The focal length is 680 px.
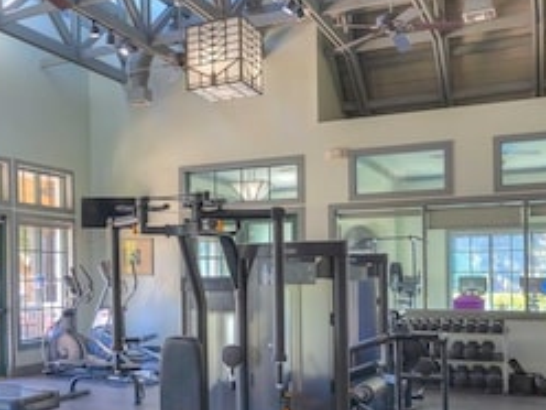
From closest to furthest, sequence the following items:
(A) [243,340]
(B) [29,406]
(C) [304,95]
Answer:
1. (A) [243,340]
2. (B) [29,406]
3. (C) [304,95]

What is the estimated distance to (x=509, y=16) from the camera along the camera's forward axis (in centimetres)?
974

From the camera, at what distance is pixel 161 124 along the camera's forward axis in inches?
441

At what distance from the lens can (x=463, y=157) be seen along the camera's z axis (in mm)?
9550

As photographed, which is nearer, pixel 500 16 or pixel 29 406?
pixel 29 406

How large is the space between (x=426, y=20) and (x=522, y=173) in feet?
9.13

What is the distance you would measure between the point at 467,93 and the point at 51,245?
712 centimetres

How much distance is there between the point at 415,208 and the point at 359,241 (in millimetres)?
1142

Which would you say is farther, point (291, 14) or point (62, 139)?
point (62, 139)

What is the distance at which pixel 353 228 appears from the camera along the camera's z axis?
33.2 feet

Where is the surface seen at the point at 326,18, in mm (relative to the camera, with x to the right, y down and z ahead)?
(676, -2433, 8957)

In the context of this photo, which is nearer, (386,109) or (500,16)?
(500,16)

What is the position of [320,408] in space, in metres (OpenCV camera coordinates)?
(0.30, 1.34, 4.46)

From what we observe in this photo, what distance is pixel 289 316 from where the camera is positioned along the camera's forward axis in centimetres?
463

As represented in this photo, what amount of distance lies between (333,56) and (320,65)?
0.57m

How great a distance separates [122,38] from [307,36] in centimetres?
281

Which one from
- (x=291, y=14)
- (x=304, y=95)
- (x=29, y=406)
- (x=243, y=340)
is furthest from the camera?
(x=304, y=95)

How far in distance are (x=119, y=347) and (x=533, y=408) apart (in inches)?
219

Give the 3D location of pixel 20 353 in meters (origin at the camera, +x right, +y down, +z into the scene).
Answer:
(-3.76, 2.21, 9.73)

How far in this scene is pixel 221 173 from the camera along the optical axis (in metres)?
10.9

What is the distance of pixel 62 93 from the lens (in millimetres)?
10949

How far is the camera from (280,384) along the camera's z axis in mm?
4242

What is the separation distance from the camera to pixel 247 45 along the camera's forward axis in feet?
24.5
